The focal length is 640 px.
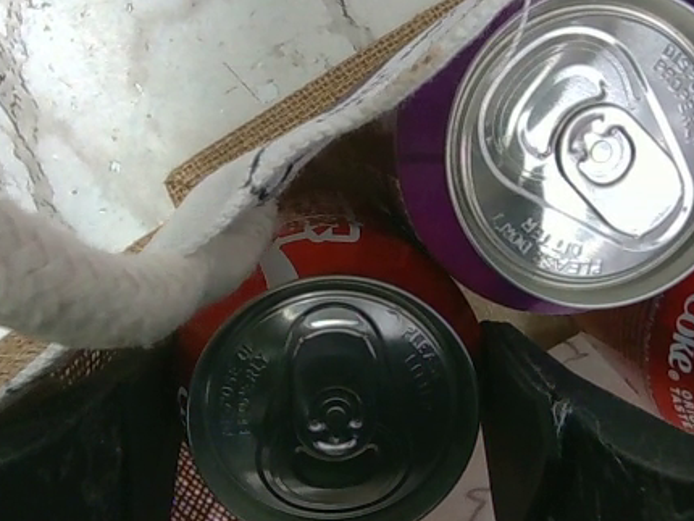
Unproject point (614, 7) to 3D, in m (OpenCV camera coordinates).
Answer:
(0.043, -0.041, 0.101)

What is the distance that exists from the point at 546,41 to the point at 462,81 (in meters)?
0.015

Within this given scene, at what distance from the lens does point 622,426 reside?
8.3 cm

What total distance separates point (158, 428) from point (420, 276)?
55 millimetres

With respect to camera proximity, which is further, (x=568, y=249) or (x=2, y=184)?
(x=2, y=184)

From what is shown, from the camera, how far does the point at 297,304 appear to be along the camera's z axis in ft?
0.364

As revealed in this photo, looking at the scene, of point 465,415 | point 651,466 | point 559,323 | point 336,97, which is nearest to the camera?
point 651,466

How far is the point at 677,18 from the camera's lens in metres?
0.102

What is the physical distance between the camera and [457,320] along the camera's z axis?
0.119 meters

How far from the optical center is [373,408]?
0.116m

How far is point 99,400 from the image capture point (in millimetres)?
94

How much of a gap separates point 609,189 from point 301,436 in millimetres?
70

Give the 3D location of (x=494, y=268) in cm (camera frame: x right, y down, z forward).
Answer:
(2.6, 0.1, 11.1)

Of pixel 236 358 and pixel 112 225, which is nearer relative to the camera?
pixel 236 358

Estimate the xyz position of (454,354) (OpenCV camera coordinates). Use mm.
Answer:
(20, 17, 115)

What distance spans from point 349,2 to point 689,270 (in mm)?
142

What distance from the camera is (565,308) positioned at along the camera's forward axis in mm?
115

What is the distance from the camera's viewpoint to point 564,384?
0.101 meters

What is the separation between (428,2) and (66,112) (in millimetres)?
126

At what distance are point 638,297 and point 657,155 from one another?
1.00 inches

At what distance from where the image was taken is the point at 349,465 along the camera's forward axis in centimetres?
11.8

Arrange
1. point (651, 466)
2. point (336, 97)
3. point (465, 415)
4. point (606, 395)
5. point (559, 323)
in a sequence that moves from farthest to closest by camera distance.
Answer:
point (559, 323) → point (336, 97) → point (465, 415) → point (606, 395) → point (651, 466)

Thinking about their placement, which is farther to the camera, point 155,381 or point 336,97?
point 336,97
